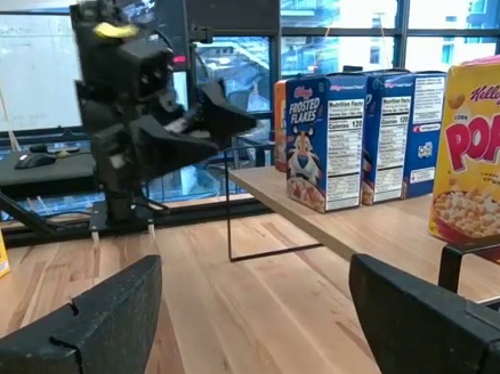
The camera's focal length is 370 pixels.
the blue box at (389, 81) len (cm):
12
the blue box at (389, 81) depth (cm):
33
